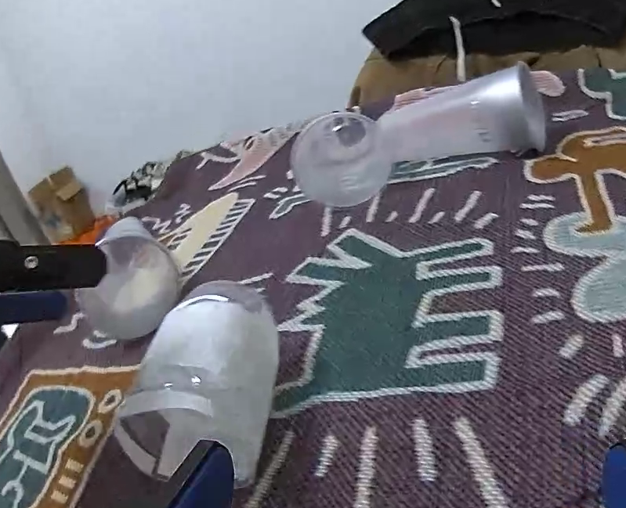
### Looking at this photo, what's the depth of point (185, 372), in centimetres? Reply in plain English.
Point (185, 372) is at a depth of 20.8 centimetres.

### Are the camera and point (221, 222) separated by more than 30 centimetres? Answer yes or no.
Yes

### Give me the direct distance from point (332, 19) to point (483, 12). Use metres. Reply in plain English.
distance from point (332, 19) to point (483, 12) is roughly 1.141 metres

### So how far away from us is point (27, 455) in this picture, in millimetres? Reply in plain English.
Seen from the camera, point (27, 455) lies at a depth of 304 millimetres.

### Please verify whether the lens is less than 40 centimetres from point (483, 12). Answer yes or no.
No

